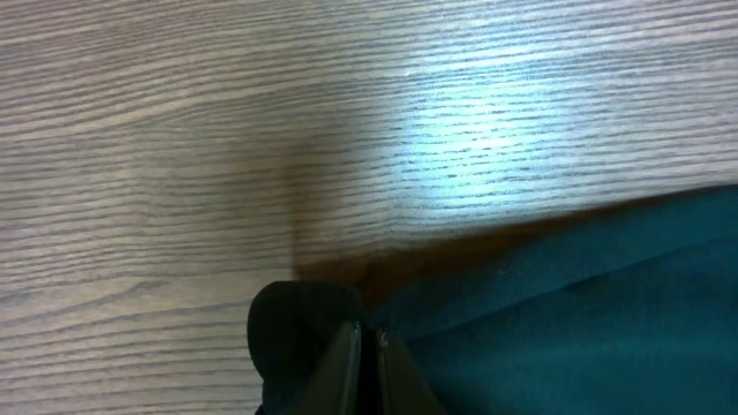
depth of the spot at (191, 22) (cm) ... 17.8
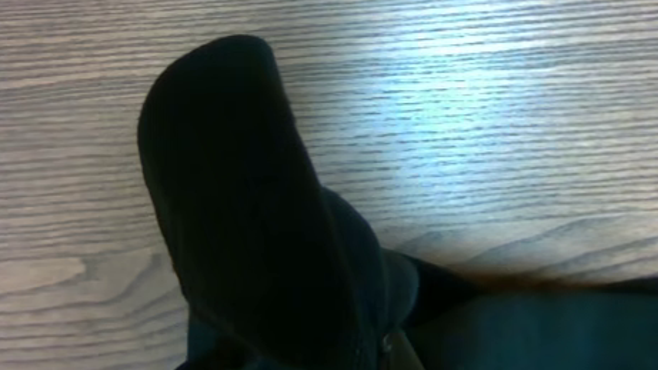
depth of the spot at (510, 96) (cm) ... 23.0
